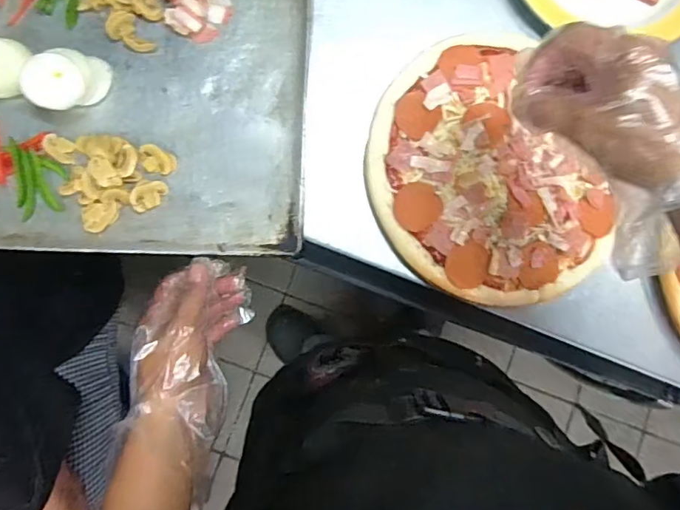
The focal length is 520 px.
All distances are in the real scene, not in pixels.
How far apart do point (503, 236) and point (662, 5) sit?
1.021 feet

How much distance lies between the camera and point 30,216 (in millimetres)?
471

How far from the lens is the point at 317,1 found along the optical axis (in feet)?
1.60

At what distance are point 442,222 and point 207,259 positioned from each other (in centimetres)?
21.8

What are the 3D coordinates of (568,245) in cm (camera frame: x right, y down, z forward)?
(22.4, -1.1, 51.7)

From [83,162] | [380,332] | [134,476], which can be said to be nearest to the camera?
[134,476]

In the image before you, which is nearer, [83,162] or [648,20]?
[83,162]

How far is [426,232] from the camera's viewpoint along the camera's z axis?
494 mm

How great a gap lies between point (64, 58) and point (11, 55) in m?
0.05

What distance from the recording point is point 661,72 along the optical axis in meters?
0.29

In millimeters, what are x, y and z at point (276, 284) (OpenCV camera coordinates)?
(-159, 68, 1349)

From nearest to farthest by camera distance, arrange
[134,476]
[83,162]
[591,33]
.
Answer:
[591,33] → [134,476] → [83,162]

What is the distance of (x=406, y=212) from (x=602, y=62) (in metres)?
0.23

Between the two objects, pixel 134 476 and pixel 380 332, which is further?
pixel 380 332

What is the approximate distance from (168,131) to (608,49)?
0.37 metres

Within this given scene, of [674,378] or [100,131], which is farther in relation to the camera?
[674,378]

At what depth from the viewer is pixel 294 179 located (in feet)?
1.59

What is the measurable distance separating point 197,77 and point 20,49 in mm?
155

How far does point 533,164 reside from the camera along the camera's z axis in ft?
1.63

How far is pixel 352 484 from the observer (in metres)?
0.31

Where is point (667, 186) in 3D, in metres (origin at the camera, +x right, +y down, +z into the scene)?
(0.188, -0.040, 0.297)

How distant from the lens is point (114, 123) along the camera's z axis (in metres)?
0.48

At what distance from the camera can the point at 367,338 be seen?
1371 millimetres
